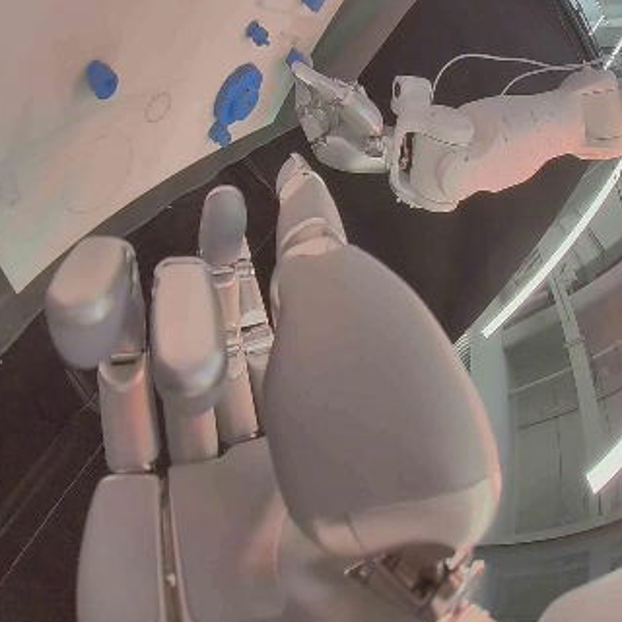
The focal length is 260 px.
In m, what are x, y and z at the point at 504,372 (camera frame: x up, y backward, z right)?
(-0.526, -2.182, 1.907)

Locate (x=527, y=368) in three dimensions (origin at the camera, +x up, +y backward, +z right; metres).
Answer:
(-0.522, -2.143, 2.205)

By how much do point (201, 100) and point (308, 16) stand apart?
0.144 metres

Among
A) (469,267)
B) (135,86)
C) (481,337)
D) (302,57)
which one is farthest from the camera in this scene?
(481,337)

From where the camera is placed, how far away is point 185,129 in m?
0.207

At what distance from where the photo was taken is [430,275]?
115.9 cm

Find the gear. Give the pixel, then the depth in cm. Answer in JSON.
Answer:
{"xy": [236, 102], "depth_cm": 22.2}

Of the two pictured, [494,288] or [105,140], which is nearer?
[105,140]

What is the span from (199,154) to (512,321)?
2938mm

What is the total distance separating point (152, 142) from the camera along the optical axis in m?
0.180

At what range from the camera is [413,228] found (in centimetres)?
108.6

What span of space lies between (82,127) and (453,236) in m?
1.251

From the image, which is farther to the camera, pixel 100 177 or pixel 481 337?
pixel 481 337

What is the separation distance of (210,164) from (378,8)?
377mm

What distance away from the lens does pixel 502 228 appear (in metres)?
0.998

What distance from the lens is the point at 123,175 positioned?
0.174 metres

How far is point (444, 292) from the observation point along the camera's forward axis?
1182mm

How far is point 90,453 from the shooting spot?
18.86 inches
